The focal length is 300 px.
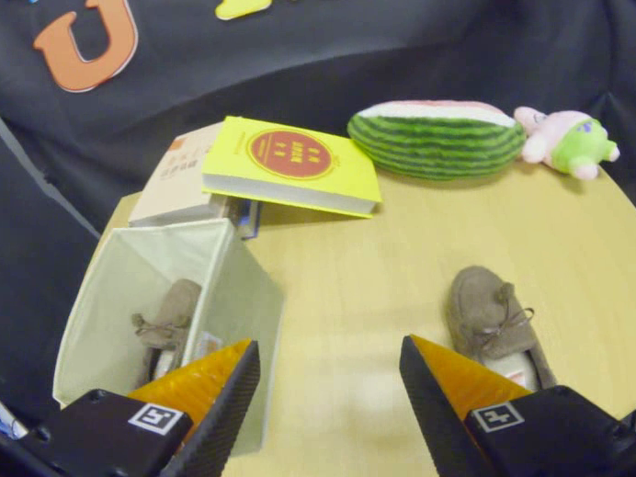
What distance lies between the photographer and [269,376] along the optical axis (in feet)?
1.06

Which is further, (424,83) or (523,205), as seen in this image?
(424,83)

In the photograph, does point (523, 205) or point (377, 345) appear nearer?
point (377, 345)

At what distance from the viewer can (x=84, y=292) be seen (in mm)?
264

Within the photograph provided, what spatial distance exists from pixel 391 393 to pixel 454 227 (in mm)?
286

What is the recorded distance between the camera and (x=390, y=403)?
27.2 cm

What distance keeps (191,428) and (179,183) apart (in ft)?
1.48

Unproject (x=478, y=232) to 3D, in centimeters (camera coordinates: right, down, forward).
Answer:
(24.0, -0.8, 39.8)

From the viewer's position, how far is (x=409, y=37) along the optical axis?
1.501ft

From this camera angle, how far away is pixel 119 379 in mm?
280

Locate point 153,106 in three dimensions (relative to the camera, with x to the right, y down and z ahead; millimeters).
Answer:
(-394, -351, 552)

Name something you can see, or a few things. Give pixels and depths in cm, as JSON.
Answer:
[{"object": "counter", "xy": [375, 276], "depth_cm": 39.3}, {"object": "yellow book", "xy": [291, 161], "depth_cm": 43.4}, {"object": "storage box", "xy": [245, 303], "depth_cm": 29.4}]

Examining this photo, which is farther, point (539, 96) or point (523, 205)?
point (539, 96)

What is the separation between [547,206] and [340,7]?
1.915 feet

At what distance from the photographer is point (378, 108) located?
1.415ft

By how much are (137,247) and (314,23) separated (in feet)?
1.86

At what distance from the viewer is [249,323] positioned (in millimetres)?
296

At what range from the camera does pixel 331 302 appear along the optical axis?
379mm
